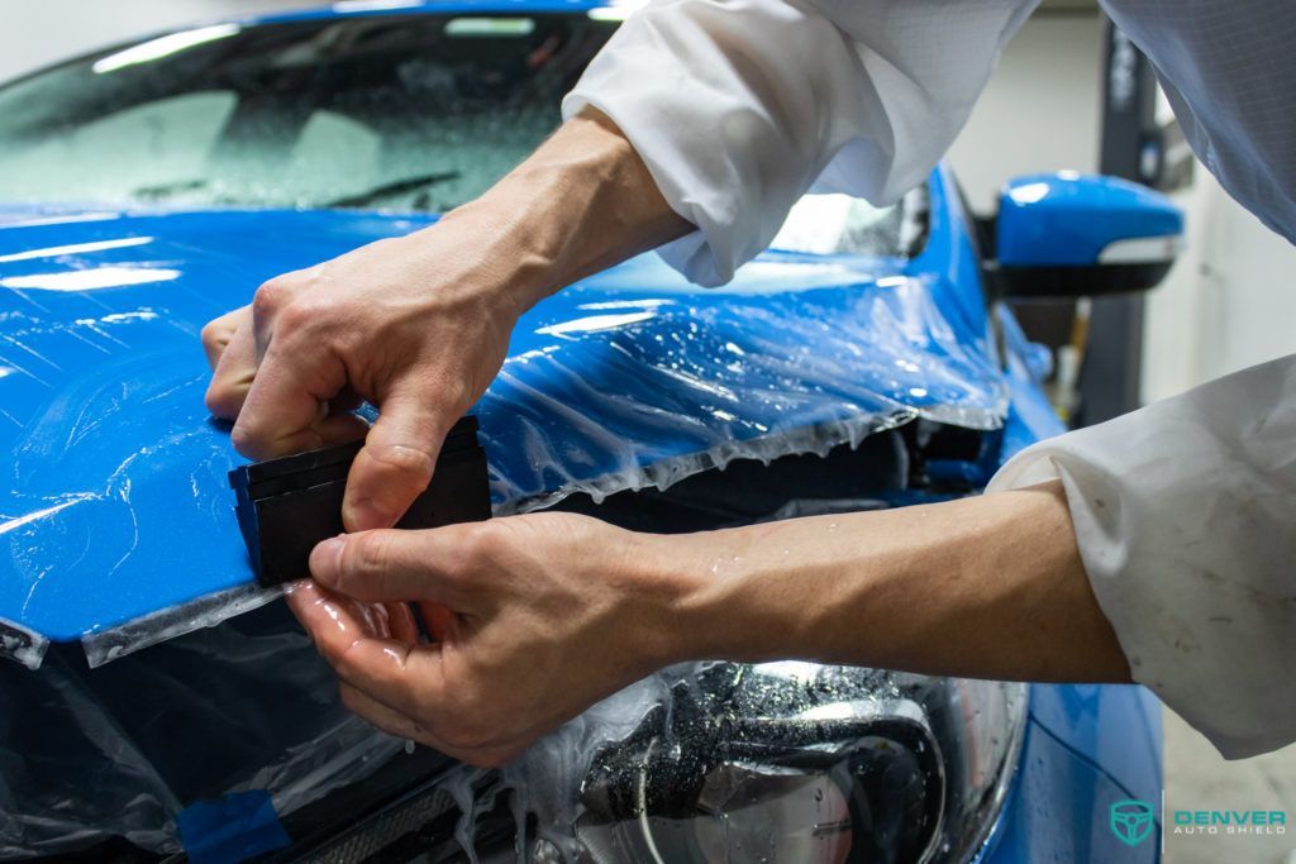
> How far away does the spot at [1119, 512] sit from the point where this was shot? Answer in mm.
The depth is 698 millimeters.
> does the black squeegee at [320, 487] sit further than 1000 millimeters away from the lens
no
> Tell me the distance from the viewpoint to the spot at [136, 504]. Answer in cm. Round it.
The spot at [136, 504] sits about 65 centimeters away.
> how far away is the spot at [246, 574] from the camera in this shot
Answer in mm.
I'd say 642 millimeters.
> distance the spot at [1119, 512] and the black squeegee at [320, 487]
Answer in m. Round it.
They're about 0.31 meters apart.
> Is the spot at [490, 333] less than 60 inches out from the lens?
yes
